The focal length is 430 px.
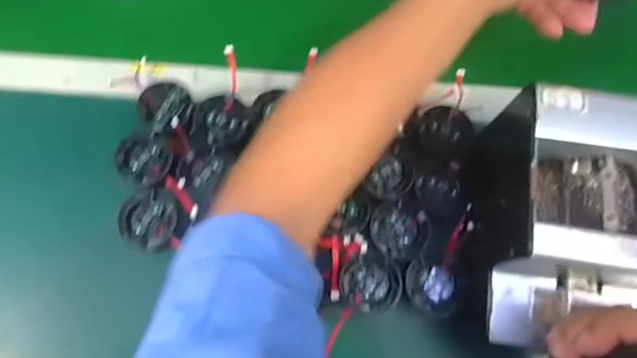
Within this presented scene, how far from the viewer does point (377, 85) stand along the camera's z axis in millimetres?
282

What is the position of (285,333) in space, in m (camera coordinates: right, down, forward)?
(-0.015, 0.070, 0.195)

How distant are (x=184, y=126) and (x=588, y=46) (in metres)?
1.198

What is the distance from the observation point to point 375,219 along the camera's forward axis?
0.386 meters

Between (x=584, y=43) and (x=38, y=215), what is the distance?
53.19 inches

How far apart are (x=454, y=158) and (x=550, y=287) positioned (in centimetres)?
13.6

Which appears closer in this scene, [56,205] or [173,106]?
[173,106]

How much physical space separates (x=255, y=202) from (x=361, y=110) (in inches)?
3.54

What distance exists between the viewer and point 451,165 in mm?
402

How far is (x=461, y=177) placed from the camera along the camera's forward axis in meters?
0.397

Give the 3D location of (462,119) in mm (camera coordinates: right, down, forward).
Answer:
(138, -57, 411)

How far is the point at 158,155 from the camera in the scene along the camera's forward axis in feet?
1.324

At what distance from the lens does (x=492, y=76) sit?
4.746ft

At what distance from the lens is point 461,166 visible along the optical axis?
0.399 meters

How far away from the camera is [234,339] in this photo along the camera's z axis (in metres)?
0.180

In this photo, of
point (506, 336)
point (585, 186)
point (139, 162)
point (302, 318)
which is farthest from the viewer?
point (139, 162)

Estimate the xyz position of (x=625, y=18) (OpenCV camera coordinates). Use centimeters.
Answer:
(77.2, -40.3, 108.0)

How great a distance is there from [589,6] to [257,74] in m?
0.311

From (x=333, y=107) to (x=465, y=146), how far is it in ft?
0.621

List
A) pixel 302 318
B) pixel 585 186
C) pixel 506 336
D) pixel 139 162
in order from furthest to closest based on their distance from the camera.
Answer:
pixel 139 162, pixel 585 186, pixel 506 336, pixel 302 318

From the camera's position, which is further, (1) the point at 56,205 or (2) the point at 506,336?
(1) the point at 56,205

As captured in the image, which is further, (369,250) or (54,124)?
(54,124)

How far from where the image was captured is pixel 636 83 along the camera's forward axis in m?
1.150
